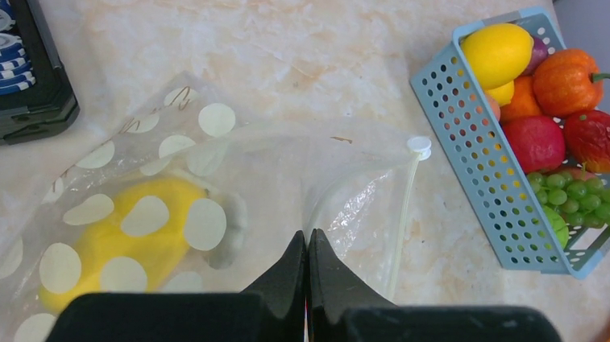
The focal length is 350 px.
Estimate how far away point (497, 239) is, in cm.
41.4
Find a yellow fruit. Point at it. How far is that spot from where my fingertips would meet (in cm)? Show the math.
Where the fingertips would meet: pixel (310, 238), depth ≈ 14.9 cm
Yellow fruit: pixel (497, 46), depth ≈ 35.3 cm
Forward = object depth - fingertip depth = 35.3 - 14.9 = 20.4 cm
Right of the fingertips ≈ 19.2 cm
Down from the fingertips ≈ -17.0 cm
Total distance = √(forward² + right² + down²) = √(20.4² + 19.2² + (-17.0)²) = 32.8 cm
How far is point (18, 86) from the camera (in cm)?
21.6
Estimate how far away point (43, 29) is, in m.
0.231
